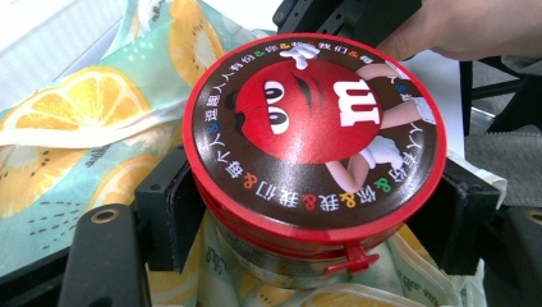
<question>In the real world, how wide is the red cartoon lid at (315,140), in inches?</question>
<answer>around 2.6 in</answer>
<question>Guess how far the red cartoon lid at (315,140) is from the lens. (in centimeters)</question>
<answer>around 6.8 cm</answer>
